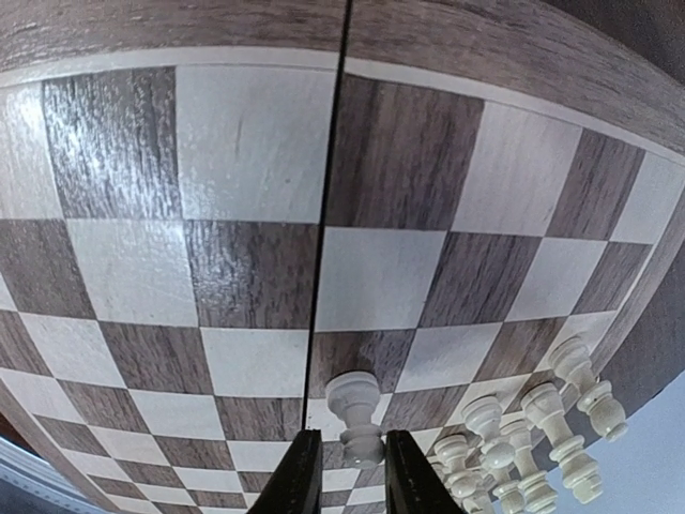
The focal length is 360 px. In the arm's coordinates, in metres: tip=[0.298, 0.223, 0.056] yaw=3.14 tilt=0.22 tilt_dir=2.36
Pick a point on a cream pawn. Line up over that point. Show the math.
Cream pawn: at (353, 405)
Where the gripper would land: (353, 448)
Offset right in the picture ≈ 0.002 m
Offset up in the picture ≈ 0.007 m
Picture right, in the arm's axes = (cos(yaw), sin(yaw)) = (cos(3.14), sin(3.14)) = (-1.000, 0.002)
Picture up, in the arm's axes = (-sin(yaw), cos(yaw)) = (-0.002, -1.000)
Move = offset right × picture right + offset up × picture up = 0.002 × (-1.000, 0.002) + 0.007 × (-0.002, -1.000) = (-0.002, -0.007) m
Target = tip + move = (0.298, 0.223) + (-0.002, -0.007) = (0.296, 0.216) m
Distance to move = √((-0.002)² + (-0.007)²) = 0.007 m
Already lined up (within 0.02 m)? 0.007 < 0.02, so yes
